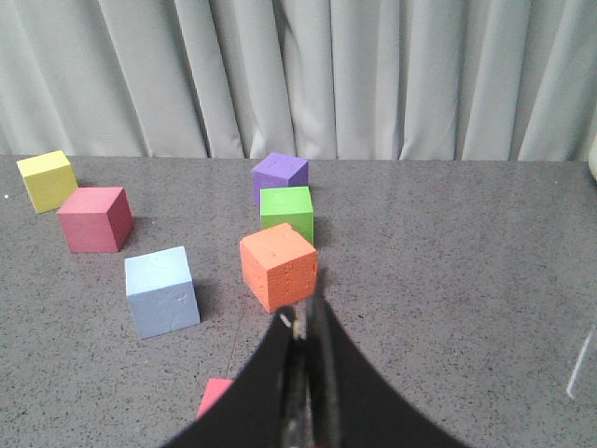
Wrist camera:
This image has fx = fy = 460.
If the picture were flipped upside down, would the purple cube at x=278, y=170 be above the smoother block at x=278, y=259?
No
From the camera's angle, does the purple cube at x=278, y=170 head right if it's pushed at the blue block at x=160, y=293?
No
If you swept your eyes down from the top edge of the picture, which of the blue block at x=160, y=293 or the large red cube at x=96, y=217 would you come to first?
The large red cube
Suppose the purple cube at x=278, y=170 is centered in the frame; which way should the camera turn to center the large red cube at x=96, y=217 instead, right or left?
Left
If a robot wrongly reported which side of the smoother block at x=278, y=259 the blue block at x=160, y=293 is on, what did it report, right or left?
Right
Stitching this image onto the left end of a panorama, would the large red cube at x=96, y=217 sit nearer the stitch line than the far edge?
No
